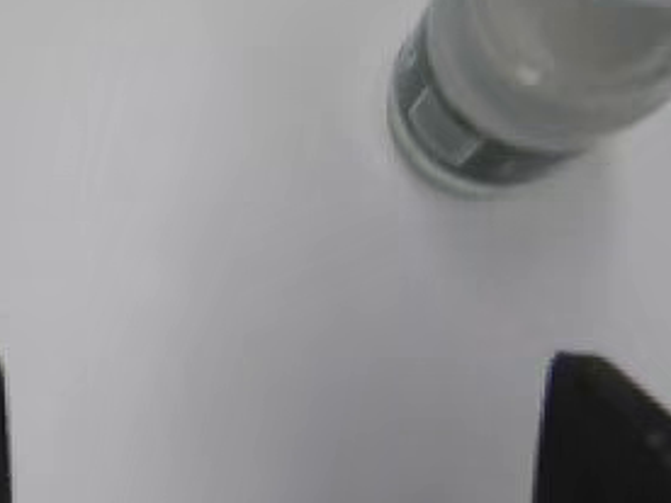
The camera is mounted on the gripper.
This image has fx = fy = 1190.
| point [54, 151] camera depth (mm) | 358 |
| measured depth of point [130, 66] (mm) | 363 |
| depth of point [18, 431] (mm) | 349 |
